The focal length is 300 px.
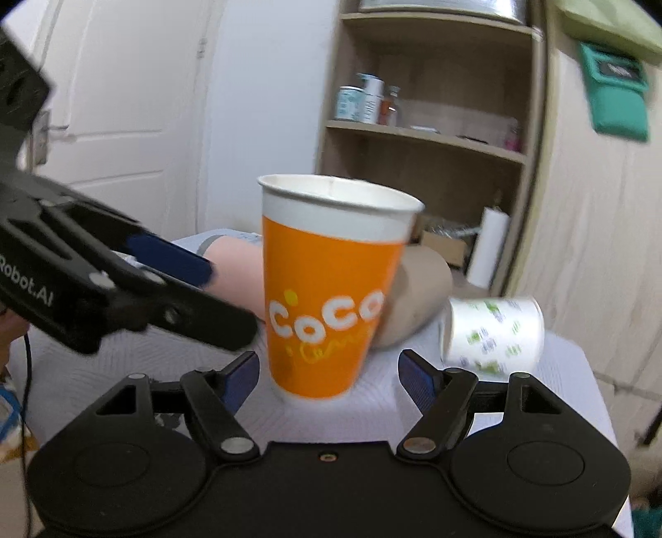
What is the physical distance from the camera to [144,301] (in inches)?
3.21

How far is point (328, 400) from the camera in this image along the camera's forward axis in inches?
7.47

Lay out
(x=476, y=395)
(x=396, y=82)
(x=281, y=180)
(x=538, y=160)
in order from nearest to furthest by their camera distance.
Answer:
(x=476, y=395) → (x=281, y=180) → (x=538, y=160) → (x=396, y=82)

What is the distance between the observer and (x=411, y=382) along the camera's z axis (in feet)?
0.377

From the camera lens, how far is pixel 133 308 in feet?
0.248

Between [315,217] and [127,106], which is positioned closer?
[315,217]

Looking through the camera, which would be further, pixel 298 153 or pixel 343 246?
pixel 298 153

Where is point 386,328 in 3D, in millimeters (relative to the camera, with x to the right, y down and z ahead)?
(46, 32, 232)

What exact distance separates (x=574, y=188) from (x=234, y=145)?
1310 mm

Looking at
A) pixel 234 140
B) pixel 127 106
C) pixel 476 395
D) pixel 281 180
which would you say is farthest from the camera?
pixel 234 140

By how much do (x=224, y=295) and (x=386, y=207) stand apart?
198 mm

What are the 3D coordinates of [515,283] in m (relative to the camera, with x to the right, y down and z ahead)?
(0.365, -0.006, 0.516)

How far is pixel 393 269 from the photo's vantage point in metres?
0.153

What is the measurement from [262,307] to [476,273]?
1.886 feet

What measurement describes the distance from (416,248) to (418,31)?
67.1 cm

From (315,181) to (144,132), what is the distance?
1307mm

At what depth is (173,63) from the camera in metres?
0.986

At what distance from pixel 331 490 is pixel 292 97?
1.283m

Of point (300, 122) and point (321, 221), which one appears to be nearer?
point (321, 221)

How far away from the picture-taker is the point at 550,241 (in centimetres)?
45.1

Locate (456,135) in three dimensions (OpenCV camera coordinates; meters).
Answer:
(0.377, -0.437, 0.765)

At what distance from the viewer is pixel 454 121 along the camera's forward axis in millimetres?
750

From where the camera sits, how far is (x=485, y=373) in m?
0.236
